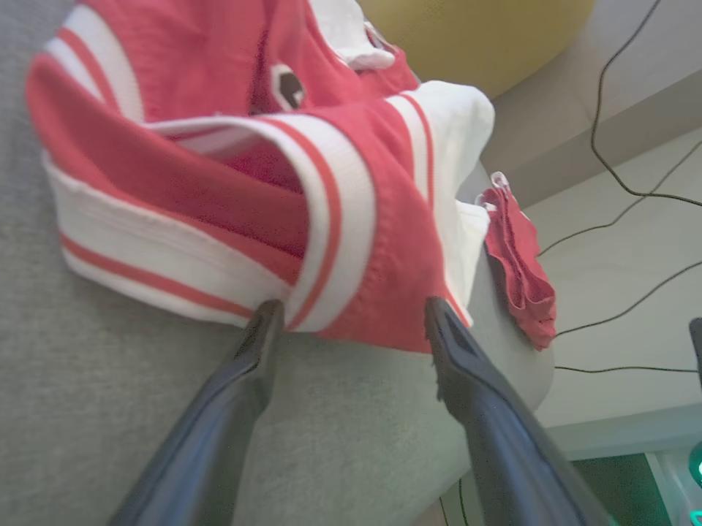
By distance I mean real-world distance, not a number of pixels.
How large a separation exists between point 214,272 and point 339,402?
0.090 metres

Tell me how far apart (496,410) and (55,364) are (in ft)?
0.324

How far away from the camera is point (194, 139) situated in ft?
0.270

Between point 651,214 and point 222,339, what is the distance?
97.6cm

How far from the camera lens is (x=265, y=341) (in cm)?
8.7

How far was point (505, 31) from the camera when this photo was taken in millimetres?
618

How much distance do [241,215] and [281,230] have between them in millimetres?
11

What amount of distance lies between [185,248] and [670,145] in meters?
1.028

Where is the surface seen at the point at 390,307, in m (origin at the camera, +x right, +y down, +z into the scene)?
(0.012, 0.014, 0.110)

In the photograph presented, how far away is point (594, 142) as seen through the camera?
0.711 metres

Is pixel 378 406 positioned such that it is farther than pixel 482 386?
Yes

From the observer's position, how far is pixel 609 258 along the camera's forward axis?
0.818m

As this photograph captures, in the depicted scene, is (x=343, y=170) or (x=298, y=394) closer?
(x=343, y=170)

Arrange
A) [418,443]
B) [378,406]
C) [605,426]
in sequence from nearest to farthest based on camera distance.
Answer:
1. [378,406]
2. [418,443]
3. [605,426]

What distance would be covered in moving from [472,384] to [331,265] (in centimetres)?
4.3

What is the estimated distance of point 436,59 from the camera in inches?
25.36

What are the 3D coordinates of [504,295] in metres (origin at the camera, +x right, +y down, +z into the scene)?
(0.153, 0.033, 0.356)

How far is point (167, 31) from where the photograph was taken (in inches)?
3.70

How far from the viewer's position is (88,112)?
0.249 feet

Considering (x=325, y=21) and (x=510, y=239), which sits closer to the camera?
(x=325, y=21)

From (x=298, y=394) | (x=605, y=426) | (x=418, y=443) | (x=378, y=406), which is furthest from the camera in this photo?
(x=605, y=426)

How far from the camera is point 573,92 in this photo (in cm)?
68.5

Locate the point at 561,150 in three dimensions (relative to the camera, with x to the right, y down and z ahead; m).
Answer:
(0.424, -0.227, 0.721)
